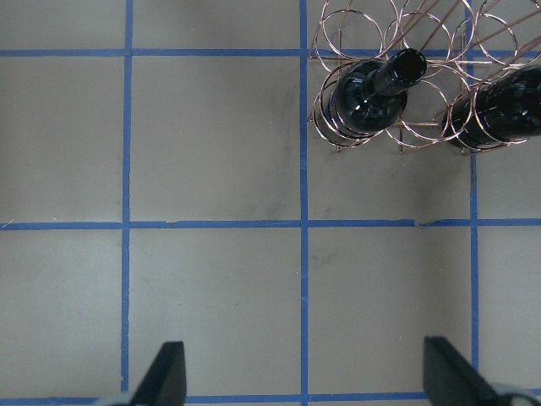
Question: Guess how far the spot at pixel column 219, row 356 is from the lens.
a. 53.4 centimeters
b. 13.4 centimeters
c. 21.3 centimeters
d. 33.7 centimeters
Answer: a

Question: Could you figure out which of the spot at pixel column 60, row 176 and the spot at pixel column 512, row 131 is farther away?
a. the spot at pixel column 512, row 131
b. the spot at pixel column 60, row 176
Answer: b

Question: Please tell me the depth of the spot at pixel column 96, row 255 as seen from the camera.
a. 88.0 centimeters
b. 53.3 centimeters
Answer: b

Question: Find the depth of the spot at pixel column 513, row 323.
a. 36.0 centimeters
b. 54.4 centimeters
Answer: b

